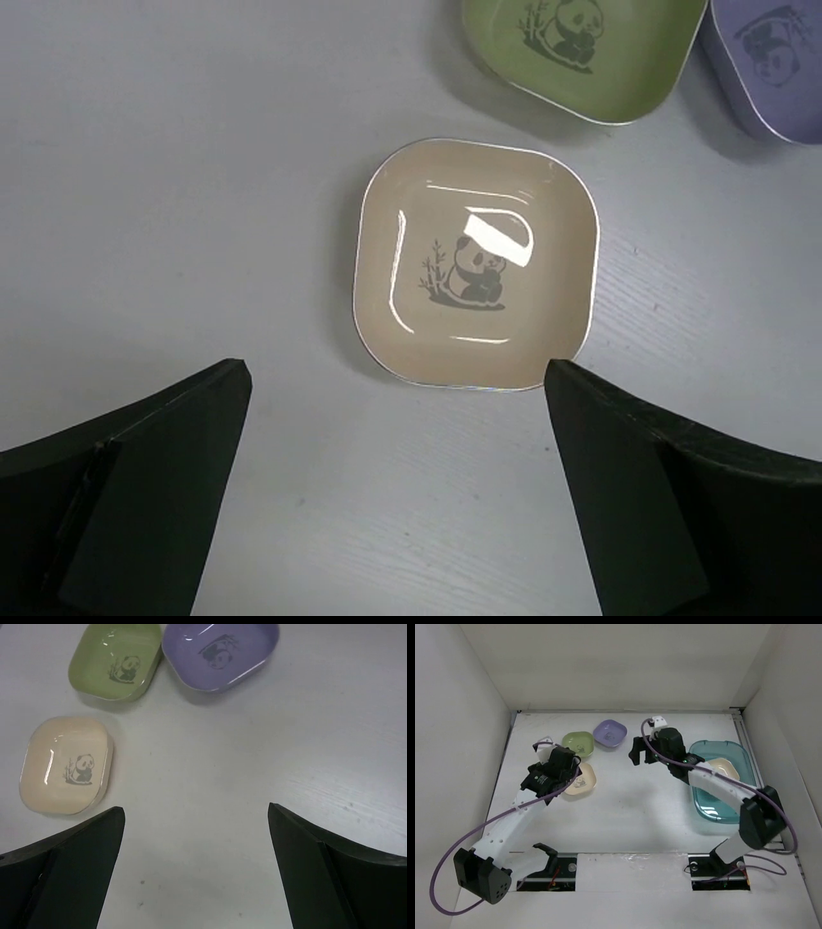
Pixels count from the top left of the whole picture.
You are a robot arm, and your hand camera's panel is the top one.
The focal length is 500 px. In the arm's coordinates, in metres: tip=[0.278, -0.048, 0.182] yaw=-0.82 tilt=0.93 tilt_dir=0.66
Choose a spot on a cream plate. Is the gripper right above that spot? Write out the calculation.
Cream plate: at (477, 281)
Spot straight below the gripper: (375, 350)
Error right in the image ≈ 0.066 m
Error up in the image ≈ 0.043 m
Image right, in the arm's axes = (cos(yaw), sin(yaw)) = (cos(-0.82), sin(-0.82)) = (0.682, -0.731)
Image up, in the arm's axes = (-sin(yaw), cos(yaw)) = (0.731, 0.682)
Move = error right × image right + error up × image up = 0.066 × (0.682, -0.731) + 0.043 × (0.731, 0.682) = (0.076, -0.019) m
Target = tip + move = (0.278, -0.048) + (0.076, -0.019) = (0.354, -0.067) m
Length of the move = √(0.076² + (-0.019)²) = 0.078 m
Lined up (within 0.02 m)? 0.078 ≥ 0.02, so no
